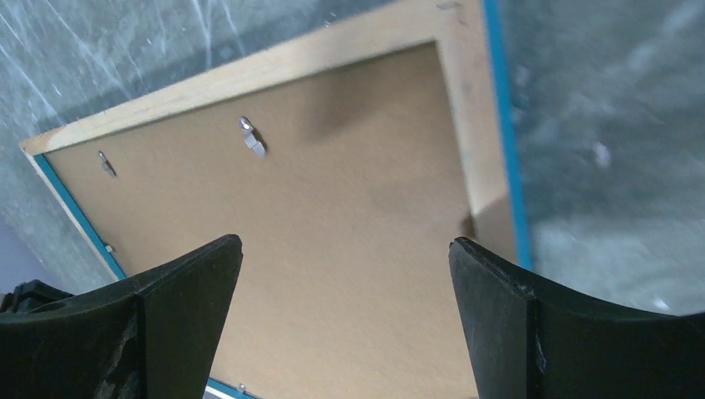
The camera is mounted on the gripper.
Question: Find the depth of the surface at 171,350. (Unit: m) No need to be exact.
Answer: 0.09 m.

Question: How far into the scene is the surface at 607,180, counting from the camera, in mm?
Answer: 128 mm.

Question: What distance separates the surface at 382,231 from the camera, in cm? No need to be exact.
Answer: 18 cm.

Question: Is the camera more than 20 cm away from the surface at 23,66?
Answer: Yes.

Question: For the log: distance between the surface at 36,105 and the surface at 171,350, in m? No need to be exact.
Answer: 0.36 m.

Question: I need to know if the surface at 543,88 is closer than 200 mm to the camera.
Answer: Yes.

